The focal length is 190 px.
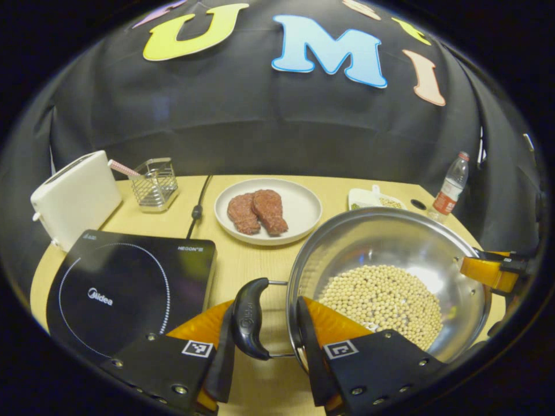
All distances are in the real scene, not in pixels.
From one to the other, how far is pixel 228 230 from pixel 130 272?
17.8 centimetres

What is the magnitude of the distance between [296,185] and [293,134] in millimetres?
192

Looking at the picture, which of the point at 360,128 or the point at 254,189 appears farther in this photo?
the point at 360,128

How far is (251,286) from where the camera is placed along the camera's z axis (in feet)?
0.417

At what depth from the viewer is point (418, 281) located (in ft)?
0.634

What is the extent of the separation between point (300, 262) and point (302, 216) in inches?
8.41

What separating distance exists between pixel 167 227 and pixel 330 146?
1.629ft

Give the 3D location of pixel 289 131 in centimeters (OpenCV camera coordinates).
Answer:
(3.7, -24.7, 48.4)

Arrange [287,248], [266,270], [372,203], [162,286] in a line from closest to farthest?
[162,286] → [266,270] → [287,248] → [372,203]

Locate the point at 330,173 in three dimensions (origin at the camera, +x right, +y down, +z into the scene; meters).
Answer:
(0.174, -0.127, 0.573)

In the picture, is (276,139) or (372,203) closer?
(372,203)

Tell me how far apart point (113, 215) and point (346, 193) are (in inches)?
24.22

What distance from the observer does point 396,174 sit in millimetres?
595

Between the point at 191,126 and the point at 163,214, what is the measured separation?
0.969ft

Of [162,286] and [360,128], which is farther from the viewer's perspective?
[360,128]

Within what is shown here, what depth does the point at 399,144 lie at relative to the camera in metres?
0.519

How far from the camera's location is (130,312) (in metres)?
0.121

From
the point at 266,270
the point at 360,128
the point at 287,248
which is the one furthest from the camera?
the point at 360,128

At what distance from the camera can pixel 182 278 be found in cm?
17.9

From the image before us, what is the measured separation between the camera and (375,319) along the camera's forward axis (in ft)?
0.511

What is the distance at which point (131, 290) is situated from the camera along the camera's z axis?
14.4cm

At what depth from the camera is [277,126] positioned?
18.69 inches

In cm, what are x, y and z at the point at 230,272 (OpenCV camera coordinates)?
(-6.9, 11.0, 25.5)
